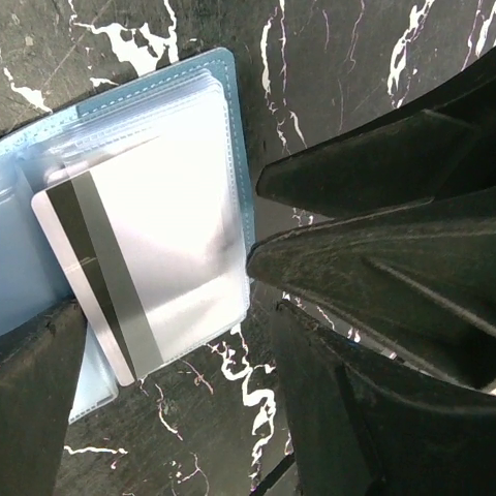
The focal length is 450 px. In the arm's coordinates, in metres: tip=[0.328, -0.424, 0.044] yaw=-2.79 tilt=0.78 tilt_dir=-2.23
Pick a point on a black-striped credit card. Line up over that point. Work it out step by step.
Black-striped credit card: pixel (156, 238)
Where the gripper would land: (161, 295)
Offset right in the picture: about -0.001 m
Offset up in the picture: about 0.022 m
Picture right, in the arm's axes = (cos(yaw), sin(yaw)) = (cos(-2.79), sin(-2.79)) = (-0.939, -0.344)
Picture up, in the arm's axes = (-sin(yaw), cos(yaw)) = (0.344, -0.939)
Move = offset right * picture right + offset up * picture up = -0.001 * (-0.939, -0.344) + 0.022 * (0.344, -0.939) = (0.009, -0.020) m
Goal = tip + move = (0.328, -0.424) + (0.009, -0.020) = (0.337, -0.444) m
Distance to move = sqrt(0.009^2 + (-0.020)^2) = 0.022 m
Lined up before the move (within 0.02 m)? 0.022 >= 0.02, so no
